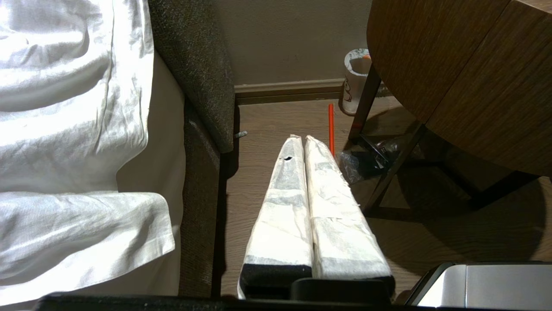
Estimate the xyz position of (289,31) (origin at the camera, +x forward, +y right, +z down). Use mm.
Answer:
(699, 34, -323)

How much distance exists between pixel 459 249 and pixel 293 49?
0.652 m

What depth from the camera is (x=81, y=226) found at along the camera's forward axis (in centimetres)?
18.7

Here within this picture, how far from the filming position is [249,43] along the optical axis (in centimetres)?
72.4

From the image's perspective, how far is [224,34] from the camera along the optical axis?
2.251ft

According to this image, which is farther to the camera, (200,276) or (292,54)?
(292,54)

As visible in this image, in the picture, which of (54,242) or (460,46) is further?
(460,46)

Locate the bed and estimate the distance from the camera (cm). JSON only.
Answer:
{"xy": [73, 130], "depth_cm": 20.3}

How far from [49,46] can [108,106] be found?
57 mm

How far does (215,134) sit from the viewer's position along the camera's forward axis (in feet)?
2.002

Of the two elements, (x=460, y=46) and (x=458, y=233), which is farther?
(x=458, y=233)

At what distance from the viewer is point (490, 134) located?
0.273m

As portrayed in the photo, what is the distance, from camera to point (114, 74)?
0.862ft

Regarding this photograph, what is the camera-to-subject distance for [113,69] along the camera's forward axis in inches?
10.45

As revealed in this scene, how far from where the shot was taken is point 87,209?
0.625 ft

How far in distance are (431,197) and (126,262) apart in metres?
0.729

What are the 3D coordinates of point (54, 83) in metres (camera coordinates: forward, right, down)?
(0.208, -0.166, -0.057)

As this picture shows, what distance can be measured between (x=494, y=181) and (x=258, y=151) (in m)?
0.641
